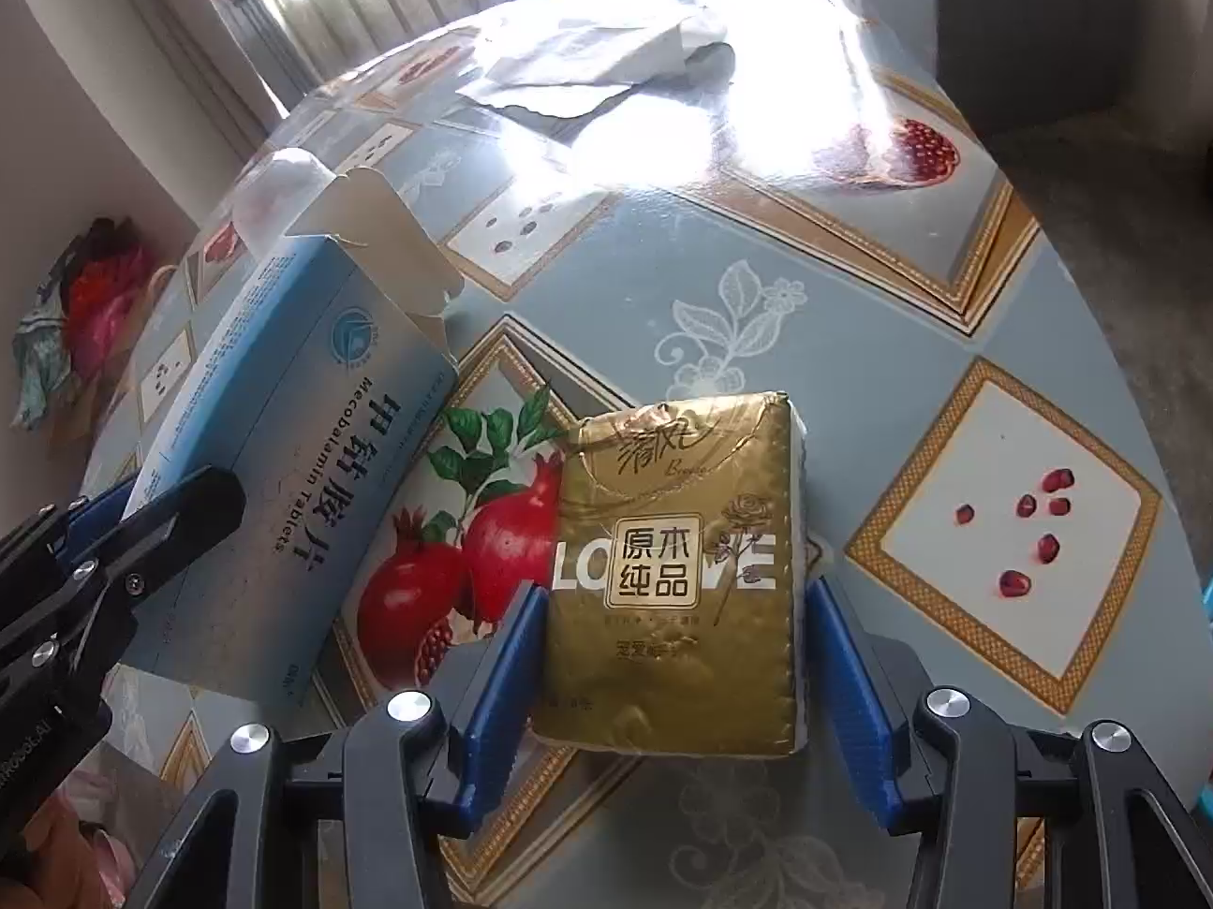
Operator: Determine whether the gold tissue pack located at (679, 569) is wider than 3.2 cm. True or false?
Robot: True
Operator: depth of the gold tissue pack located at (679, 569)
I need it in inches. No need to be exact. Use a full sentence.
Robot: From the lens, the gold tissue pack located at (679, 569) is about 4 in away.
